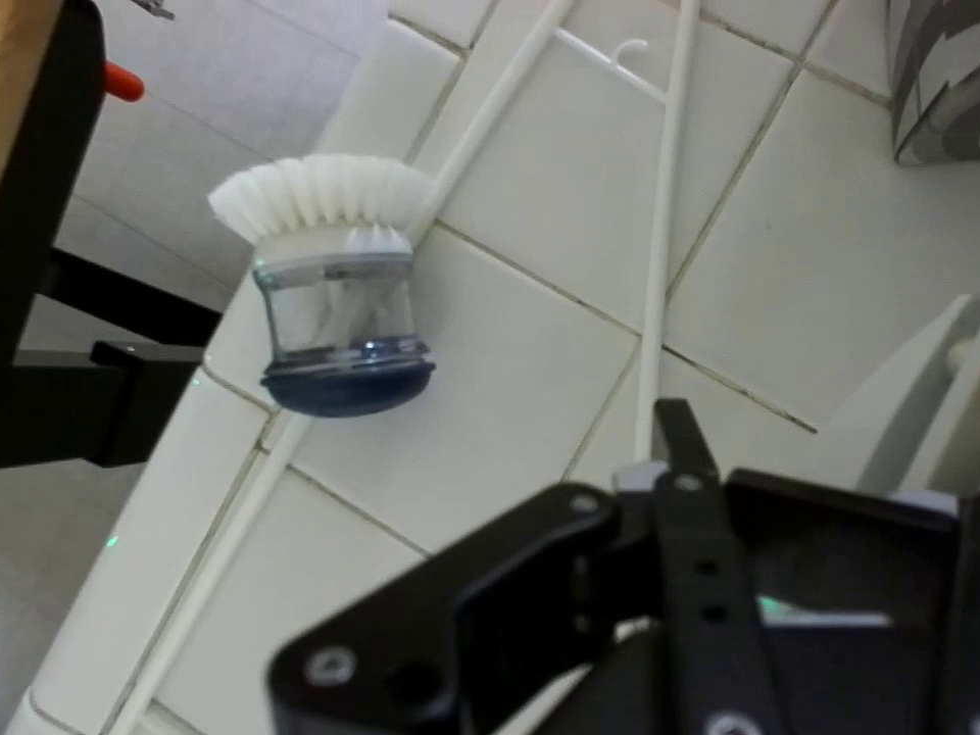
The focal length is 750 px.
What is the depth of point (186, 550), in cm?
30.0
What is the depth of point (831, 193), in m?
0.26
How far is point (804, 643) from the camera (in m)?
0.09
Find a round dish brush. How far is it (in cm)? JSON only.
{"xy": [322, 210], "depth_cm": 23.5}
